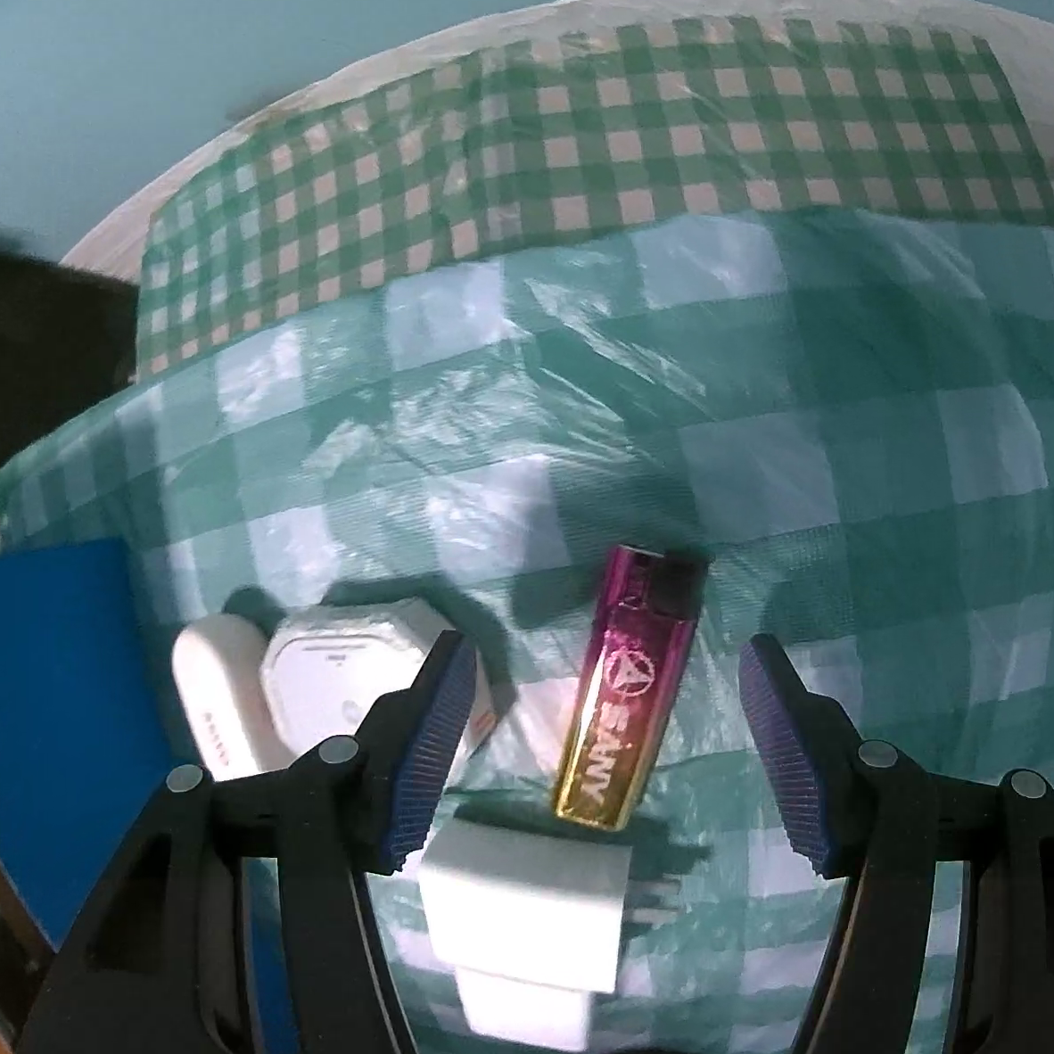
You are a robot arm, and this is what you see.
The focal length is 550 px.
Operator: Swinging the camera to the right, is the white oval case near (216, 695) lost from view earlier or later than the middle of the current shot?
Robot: earlier
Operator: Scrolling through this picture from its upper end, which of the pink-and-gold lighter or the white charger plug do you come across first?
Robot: the pink-and-gold lighter
